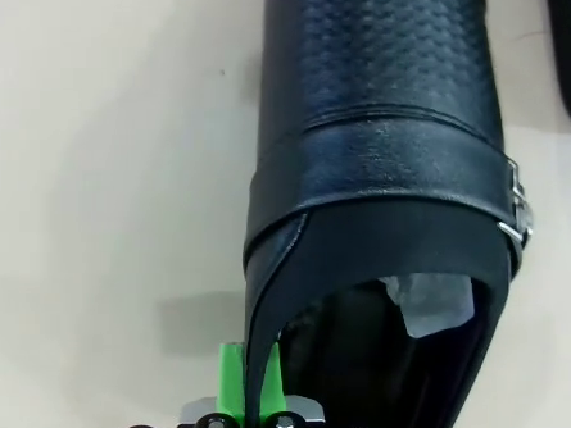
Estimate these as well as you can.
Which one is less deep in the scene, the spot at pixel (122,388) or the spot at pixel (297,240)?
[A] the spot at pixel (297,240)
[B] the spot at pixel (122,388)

A

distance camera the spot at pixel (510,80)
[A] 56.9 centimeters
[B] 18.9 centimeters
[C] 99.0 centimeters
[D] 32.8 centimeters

B

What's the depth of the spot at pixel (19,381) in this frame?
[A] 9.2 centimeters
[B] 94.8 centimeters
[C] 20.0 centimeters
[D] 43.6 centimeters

C

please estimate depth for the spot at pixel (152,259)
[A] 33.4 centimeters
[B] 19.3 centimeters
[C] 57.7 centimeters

B

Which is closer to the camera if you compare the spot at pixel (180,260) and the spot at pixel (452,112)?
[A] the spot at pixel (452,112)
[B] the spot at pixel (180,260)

A

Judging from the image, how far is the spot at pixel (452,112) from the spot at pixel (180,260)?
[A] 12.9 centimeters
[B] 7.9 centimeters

A

